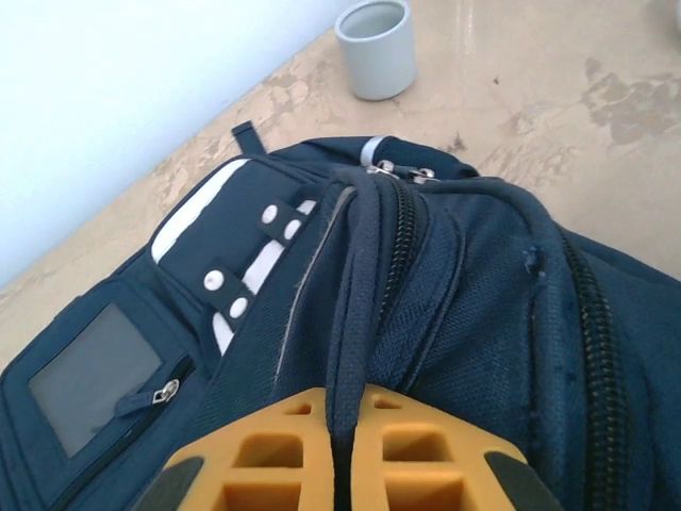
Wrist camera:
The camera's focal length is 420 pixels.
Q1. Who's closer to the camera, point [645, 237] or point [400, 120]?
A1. Point [645, 237]

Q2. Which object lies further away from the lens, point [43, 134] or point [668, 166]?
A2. Point [43, 134]

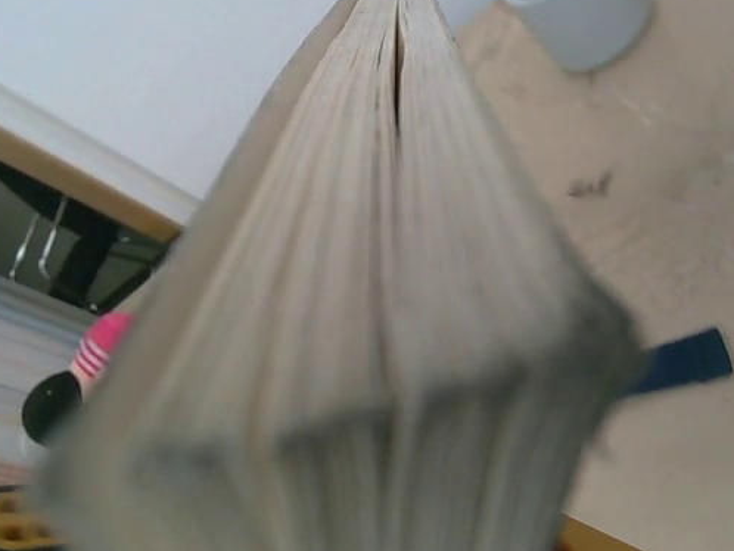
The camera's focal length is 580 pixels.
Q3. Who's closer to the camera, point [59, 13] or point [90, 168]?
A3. Point [59, 13]

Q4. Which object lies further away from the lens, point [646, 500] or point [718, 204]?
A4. Point [718, 204]

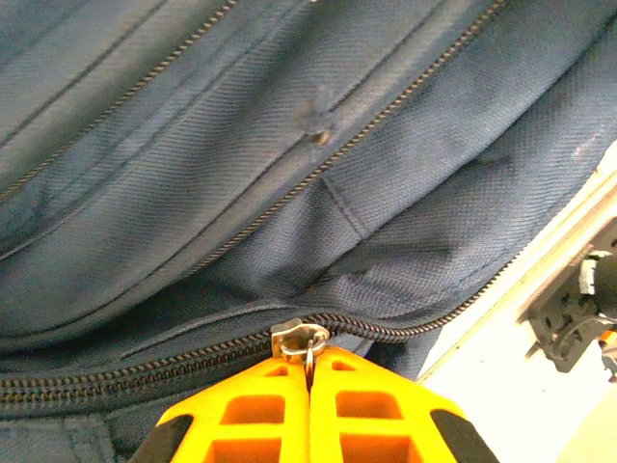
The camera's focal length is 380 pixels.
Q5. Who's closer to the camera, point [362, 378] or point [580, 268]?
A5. Point [362, 378]

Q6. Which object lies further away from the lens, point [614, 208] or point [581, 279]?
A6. Point [614, 208]

